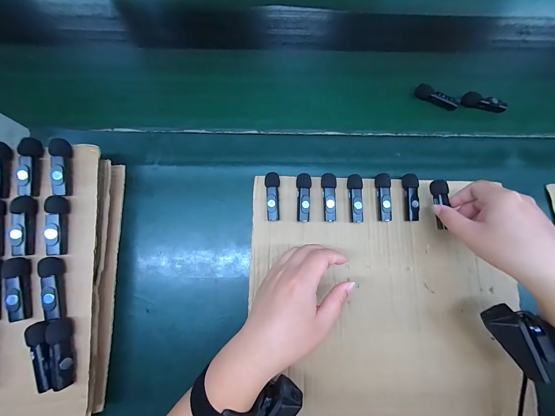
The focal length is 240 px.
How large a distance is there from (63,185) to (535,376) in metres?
0.533

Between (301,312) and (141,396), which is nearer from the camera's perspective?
(301,312)

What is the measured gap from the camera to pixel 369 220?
32.5 centimetres

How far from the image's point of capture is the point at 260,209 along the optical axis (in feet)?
1.065

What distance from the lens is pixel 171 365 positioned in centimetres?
28.9

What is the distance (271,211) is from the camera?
0.311 m

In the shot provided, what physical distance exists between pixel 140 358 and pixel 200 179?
0.766ft

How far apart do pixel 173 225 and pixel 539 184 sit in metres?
0.521

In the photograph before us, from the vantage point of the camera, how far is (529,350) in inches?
9.08

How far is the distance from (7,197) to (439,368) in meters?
0.545

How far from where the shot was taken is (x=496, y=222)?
23.5cm

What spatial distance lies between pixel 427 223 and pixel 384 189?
7.6cm

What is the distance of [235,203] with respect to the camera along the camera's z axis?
327 millimetres

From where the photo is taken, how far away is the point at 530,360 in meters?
0.234

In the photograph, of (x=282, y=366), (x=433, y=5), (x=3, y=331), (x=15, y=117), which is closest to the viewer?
(x=282, y=366)

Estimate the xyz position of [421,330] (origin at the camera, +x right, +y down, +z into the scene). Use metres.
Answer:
(0.180, 0.153, 0.299)

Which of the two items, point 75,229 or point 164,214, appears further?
point 164,214

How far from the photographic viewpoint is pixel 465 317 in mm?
304

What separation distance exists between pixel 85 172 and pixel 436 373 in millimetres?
482

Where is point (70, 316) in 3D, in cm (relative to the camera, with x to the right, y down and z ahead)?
(-22.0, 11.5, 25.4)

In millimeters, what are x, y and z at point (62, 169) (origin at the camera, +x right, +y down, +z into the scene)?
(-241, -43, 268)

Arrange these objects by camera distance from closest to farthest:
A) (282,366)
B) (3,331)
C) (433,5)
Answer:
(282,366), (3,331), (433,5)

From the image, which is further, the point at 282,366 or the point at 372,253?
the point at 372,253
